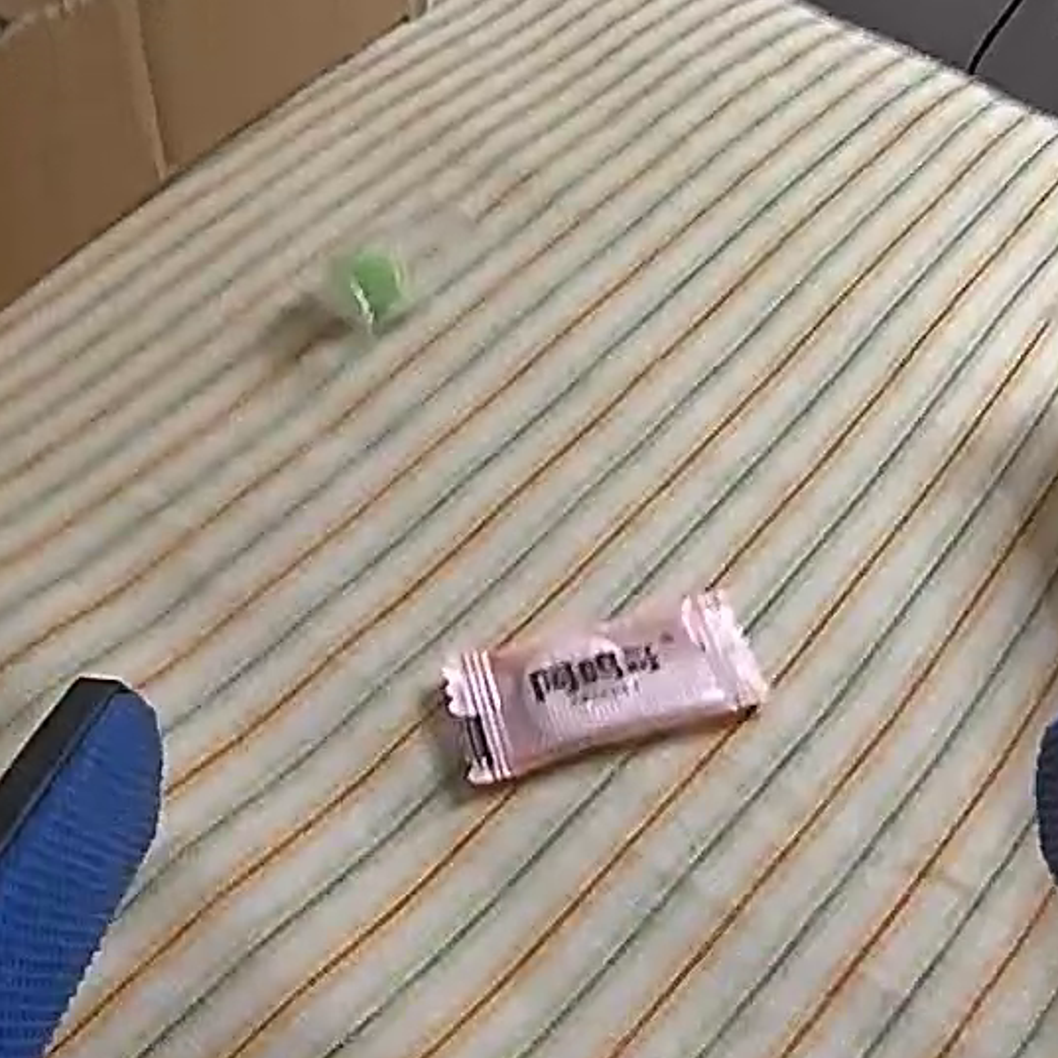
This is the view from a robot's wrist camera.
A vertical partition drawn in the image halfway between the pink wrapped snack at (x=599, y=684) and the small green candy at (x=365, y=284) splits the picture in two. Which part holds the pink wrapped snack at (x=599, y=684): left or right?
right

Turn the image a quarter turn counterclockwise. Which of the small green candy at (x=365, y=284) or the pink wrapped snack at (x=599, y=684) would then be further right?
the pink wrapped snack

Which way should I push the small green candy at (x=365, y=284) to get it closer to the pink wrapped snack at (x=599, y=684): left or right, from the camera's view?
right

